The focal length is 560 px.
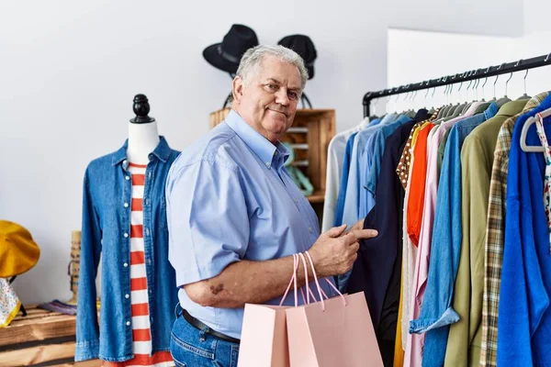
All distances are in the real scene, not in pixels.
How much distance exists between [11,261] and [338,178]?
1.39 meters

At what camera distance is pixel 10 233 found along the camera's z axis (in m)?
2.31

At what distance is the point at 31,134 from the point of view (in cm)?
268

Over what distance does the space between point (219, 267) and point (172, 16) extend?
212cm

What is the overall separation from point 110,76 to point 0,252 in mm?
1048

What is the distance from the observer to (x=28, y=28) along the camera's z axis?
2660 mm

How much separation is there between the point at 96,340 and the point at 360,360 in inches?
42.8

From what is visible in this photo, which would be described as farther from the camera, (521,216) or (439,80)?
(439,80)

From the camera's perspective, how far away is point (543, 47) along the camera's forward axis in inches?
152

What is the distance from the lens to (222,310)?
51.4 inches

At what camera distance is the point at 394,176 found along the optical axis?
1.83 metres

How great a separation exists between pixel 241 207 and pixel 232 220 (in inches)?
1.5

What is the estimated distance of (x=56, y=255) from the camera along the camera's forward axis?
2738 millimetres

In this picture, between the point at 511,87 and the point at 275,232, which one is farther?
the point at 511,87

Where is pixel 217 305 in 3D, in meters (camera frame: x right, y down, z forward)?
(-0.13, 0.27, 1.25)

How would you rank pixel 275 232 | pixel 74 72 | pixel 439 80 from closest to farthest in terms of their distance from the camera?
pixel 275 232 < pixel 439 80 < pixel 74 72

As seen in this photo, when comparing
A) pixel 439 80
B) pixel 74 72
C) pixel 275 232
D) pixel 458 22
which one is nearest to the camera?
pixel 275 232

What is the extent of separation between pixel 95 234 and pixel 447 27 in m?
2.78

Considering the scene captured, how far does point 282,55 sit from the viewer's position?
1.45 metres

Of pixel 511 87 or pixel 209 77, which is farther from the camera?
pixel 511 87

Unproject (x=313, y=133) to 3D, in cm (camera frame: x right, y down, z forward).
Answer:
(22, -29, 323)

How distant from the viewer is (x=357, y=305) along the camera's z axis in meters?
1.26

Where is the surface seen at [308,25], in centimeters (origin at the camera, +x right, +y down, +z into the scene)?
(20, -95, 334)
